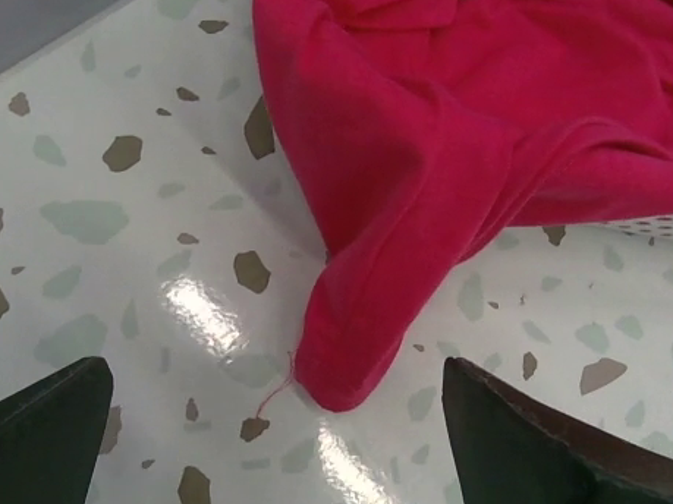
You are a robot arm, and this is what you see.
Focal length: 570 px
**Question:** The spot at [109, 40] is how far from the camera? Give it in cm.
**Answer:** 25.8

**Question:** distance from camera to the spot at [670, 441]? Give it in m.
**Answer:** 0.263

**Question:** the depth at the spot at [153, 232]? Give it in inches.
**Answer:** 9.3

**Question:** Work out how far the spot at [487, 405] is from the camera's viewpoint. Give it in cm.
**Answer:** 11.6

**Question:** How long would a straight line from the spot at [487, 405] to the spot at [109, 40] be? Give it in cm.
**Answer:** 23.3

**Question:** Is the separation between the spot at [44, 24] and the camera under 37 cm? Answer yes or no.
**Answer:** Yes.

